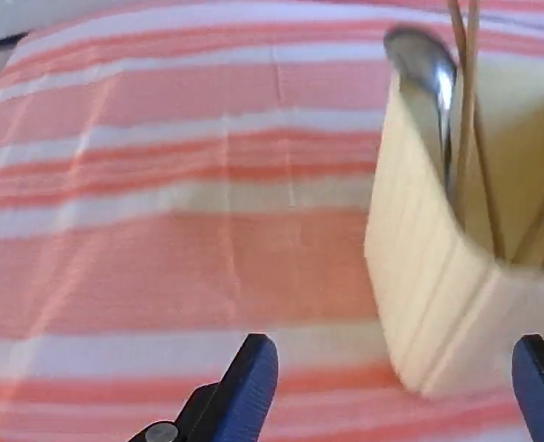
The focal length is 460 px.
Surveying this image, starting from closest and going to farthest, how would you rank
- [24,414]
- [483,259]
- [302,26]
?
[483,259], [24,414], [302,26]

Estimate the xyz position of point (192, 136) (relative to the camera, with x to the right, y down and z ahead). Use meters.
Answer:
(-0.065, -0.067, 0.360)

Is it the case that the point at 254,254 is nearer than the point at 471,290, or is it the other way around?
the point at 471,290

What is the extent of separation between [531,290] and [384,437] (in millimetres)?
123

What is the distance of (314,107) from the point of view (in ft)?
1.227

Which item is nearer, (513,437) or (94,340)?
(513,437)

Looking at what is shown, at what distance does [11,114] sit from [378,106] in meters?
0.369

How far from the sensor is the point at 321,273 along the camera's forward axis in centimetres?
27.4

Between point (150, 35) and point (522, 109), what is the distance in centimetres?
40.3

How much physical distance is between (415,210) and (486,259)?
0.050 m

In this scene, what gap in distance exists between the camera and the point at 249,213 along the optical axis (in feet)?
1.002

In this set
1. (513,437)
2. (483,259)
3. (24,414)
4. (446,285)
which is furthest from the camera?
(24,414)

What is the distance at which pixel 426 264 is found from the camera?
0.558 ft

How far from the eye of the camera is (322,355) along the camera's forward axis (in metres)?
0.241

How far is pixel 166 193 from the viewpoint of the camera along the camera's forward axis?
32.1 centimetres

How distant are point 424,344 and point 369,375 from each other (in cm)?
5.4

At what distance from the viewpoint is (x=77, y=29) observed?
486 millimetres

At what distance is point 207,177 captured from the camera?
0.328 meters

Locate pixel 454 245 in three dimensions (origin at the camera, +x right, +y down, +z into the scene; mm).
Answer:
(60, 8, 142)

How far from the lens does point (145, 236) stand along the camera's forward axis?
29.7 cm

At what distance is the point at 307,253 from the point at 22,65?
17.12 inches

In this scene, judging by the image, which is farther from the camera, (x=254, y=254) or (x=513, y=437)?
(x=254, y=254)

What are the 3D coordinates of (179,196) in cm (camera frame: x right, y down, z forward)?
(-6.5, -1.7, 31.8)
